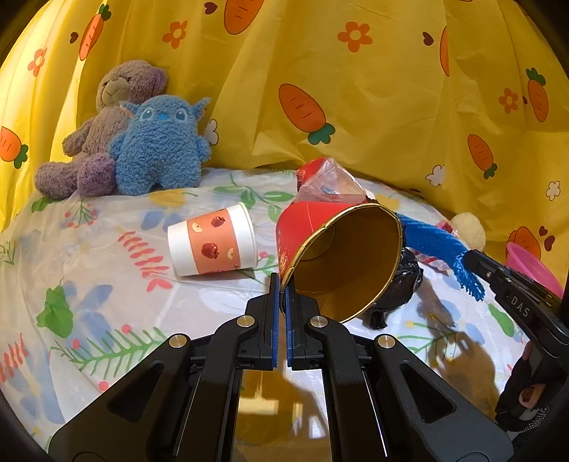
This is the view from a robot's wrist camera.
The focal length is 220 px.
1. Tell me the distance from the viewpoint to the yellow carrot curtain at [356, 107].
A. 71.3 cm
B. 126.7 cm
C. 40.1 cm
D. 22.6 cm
C. 40.1 cm
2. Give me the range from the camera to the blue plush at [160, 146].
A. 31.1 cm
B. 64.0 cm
A. 31.1 cm
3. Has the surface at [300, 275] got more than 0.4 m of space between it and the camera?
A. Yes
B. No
B. No
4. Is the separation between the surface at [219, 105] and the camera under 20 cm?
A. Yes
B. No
B. No
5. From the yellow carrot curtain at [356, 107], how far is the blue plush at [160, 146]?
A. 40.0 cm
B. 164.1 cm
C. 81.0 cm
A. 40.0 cm
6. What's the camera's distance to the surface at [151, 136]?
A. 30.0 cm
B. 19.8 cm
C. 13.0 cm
A. 30.0 cm
